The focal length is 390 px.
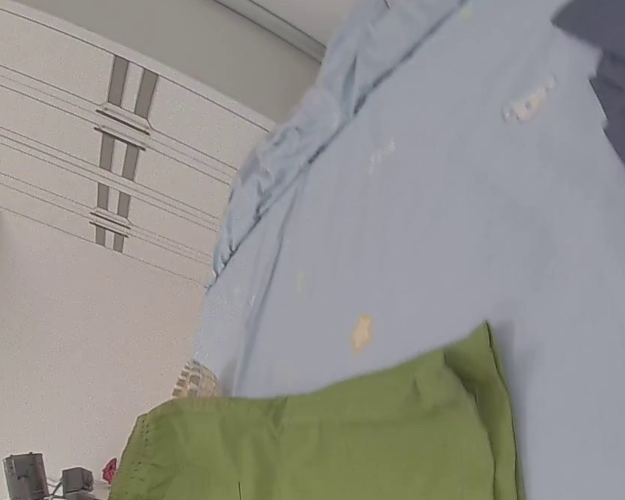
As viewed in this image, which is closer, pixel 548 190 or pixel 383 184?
pixel 548 190

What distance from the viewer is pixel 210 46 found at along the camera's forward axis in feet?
4.98

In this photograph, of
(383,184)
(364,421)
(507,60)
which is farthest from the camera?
(383,184)

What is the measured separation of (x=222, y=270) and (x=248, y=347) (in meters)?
0.77

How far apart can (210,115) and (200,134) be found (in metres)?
0.12

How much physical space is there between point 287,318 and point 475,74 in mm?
370

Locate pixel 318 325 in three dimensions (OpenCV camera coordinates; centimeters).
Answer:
(0.6, 8.2, 42.9)

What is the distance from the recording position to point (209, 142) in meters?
1.66

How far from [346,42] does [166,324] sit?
102.23 inches

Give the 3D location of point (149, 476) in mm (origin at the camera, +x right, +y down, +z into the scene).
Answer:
(-217, 262, 431)

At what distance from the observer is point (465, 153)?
31.7 centimetres

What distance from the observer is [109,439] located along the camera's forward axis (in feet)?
9.46

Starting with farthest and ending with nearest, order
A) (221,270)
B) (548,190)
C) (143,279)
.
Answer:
(143,279)
(221,270)
(548,190)

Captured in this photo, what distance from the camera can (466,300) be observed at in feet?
0.77

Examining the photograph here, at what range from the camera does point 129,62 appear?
139.1cm

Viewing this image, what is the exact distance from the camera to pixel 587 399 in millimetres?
132

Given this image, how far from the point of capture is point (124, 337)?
116.86 inches

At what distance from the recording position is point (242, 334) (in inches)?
28.52

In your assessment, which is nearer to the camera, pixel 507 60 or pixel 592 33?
pixel 592 33

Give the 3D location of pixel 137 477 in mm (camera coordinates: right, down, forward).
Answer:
(-235, 264, 431)

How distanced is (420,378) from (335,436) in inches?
3.94

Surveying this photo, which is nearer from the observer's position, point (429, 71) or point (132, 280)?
point (429, 71)

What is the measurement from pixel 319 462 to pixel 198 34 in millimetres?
1661
